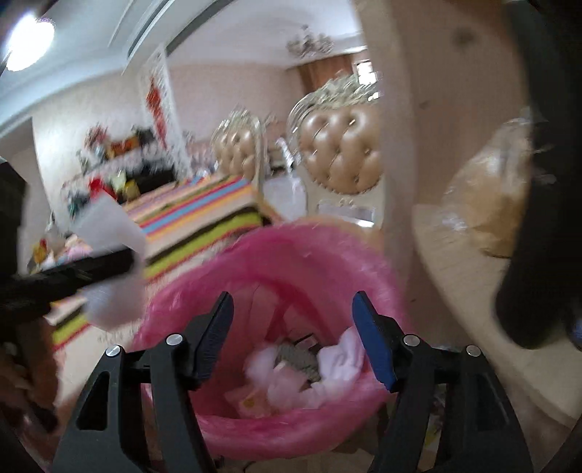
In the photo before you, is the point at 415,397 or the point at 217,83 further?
the point at 217,83

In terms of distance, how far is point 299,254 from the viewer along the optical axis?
258mm

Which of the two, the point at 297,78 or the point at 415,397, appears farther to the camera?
the point at 297,78

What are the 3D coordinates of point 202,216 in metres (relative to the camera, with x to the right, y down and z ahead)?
(-0.202, -0.054, 0.474)

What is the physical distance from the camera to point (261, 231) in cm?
26.4

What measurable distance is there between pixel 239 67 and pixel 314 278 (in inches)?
192.08

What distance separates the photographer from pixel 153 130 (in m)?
2.393

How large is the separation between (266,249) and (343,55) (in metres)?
5.726

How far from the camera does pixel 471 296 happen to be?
5.06 inches

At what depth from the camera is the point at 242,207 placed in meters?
0.469

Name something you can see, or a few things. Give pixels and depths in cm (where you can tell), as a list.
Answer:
- foam [109,226]
- bin [276,255]: 26.1 cm

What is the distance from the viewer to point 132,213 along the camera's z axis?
2.453ft

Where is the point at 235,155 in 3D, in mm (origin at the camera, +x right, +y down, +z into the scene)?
(-375, -552, 1353)

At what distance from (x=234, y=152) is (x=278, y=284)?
130.0 cm

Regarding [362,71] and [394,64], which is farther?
[362,71]

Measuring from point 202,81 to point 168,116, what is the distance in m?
1.576

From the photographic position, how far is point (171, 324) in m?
0.188

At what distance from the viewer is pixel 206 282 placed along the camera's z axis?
0.767 ft
